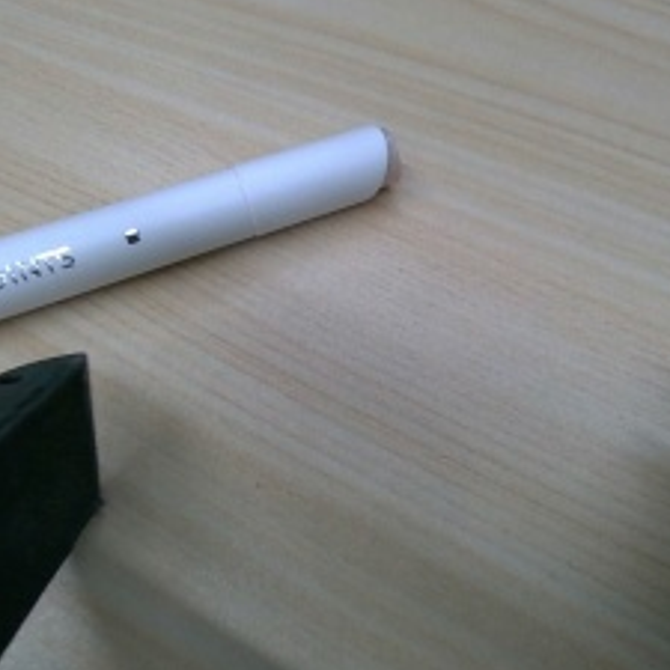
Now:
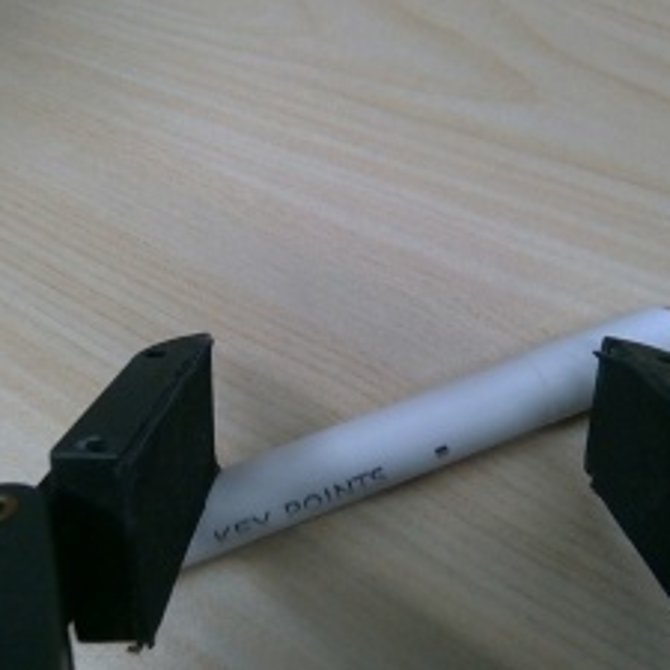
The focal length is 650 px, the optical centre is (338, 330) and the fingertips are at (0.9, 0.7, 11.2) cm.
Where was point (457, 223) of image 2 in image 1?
[214, 82]
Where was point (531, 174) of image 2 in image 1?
[294, 43]
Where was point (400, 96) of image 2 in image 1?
out of view
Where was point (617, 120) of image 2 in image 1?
[384, 1]
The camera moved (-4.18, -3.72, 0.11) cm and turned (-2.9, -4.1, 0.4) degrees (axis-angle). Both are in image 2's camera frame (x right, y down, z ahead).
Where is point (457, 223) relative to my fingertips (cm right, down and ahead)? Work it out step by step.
In image 1: (214, 82)
Lens distortion: small
Corrected for the turn = (214, 82) rotated by (2.9, 4.1, -0.4) degrees = (258, 47)
Parallax in x = 258 - 457 = -199 px
Pixels from centre = 258 - 338 = -80 px
Depth = (focal length * move right - pixels from centre * move ahead) / parallax = (650 * (-4.18) - (-80) * 0.11) / (-199) = (-2717 - (-8.8)) / (-199) = -2708.2 / (-199) = 13.6 cm
Right of the camera = (x - centre x) * depth / focal length = (457 - 338) * 13.6 / 650 = 2.5 cm
Down from the camera = (y - centre y) * depth / focal length = (223 - 330) * 13.6 / 650 = -2.2 cm
Offset = (right, down, depth) - fingertips = (2.5, -2.2, 13.6) - (0.9, 0.7, 11.2) = (1.6, -2.9, 2.4) cm
Is that point where the fingertips would close? no
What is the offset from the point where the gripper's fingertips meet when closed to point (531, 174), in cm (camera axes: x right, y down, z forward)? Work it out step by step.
In image 1: (294, 43)
Lens distortion: small
Corrected for the turn = (294, 43) rotated by (2.9, 4.1, -0.4) degrees = (338, 4)
Parallax in x = 338 - 531 = -193 px
Pixels from centre = 338 - 338 = 0 px
Depth = (focal length * move right - pixels from centre * move ahead) / parallax = (650 * (-4.18) - 0 * 0.11) / (-193) = (-2717 - 0) / (-193) = -2717 / (-193) = 14.1 cm
Right of the camera = (x - centre x) * depth / focal length = (531 - 338) * 14.1 / 650 = 4.2 cm
Down from the camera = (y - centre y) * depth / focal length = (174 - 330) * 14.1 / 650 = -3.4 cm
Offset = (right, down, depth) - fingertips = (4.2, -3.4, 14.1) - (0.9, 0.7, 11.2) = (3.3, -4.1, 2.9) cm
Is that point where the fingertips would close? no
